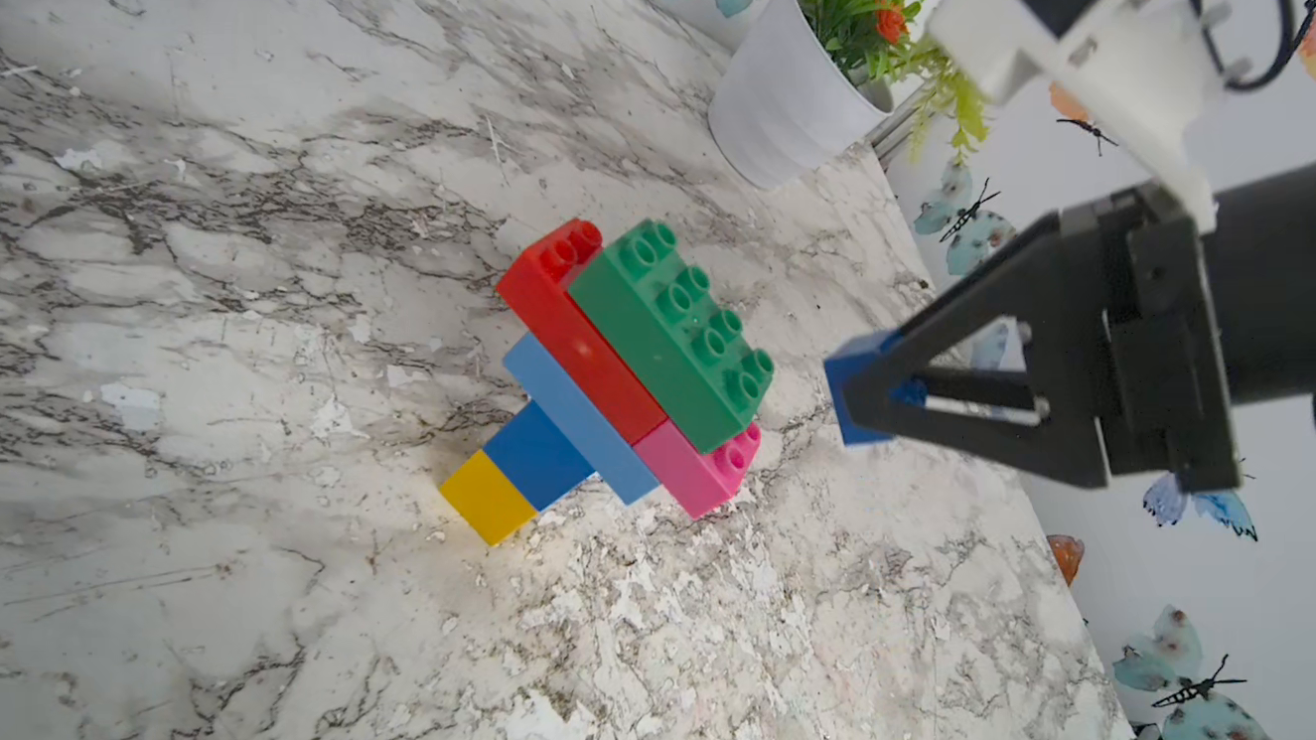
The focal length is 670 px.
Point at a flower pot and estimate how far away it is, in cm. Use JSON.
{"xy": [792, 114], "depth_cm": 52.2}
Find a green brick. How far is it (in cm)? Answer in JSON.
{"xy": [639, 292], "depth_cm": 18.9}
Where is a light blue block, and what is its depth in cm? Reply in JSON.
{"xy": [533, 367], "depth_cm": 21.5}
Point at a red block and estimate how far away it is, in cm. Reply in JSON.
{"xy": [533, 288], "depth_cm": 19.9}
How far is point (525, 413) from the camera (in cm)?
23.5
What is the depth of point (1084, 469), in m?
0.17
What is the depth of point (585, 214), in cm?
40.8
